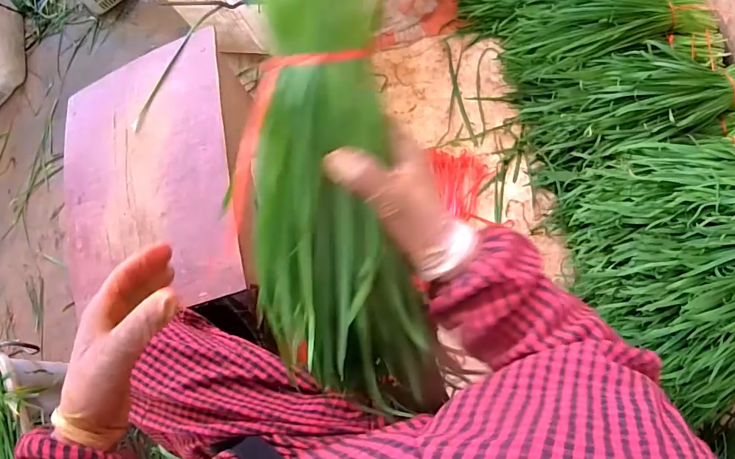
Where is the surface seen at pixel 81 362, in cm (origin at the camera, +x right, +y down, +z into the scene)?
(-20.1, 9.1, 26.0)

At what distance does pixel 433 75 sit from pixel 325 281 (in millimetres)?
705

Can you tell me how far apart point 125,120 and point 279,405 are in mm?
530

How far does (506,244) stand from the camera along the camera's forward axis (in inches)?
13.41

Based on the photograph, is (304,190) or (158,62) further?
(158,62)

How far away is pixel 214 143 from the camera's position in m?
0.626

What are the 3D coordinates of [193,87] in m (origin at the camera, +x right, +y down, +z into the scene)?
(-0.279, -0.223, 0.656)

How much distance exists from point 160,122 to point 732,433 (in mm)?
1258

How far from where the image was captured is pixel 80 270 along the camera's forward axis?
2.065ft

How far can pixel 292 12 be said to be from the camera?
12.03 inches

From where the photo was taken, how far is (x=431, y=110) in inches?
36.10

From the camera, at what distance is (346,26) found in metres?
0.315

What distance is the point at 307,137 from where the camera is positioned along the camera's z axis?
32.5 centimetres

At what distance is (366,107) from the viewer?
0.333 metres

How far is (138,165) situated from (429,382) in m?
0.543

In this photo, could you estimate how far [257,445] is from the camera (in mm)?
399

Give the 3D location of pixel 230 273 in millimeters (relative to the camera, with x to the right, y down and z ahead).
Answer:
(-190, 61, 605)

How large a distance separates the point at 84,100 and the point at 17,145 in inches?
25.79

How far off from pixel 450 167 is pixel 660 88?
434mm
